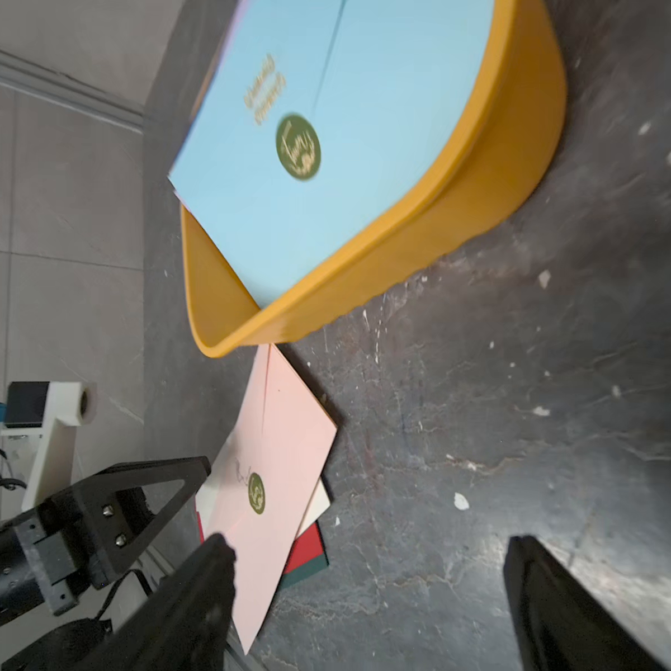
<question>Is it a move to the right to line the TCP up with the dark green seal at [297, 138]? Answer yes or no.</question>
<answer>no</answer>
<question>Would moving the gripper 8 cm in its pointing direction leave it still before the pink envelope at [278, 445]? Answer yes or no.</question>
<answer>yes</answer>
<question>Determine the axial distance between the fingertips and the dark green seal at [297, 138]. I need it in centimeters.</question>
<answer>13.7</answer>
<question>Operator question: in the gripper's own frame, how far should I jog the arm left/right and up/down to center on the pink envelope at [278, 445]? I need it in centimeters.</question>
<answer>7.5 left, 10.7 down</answer>
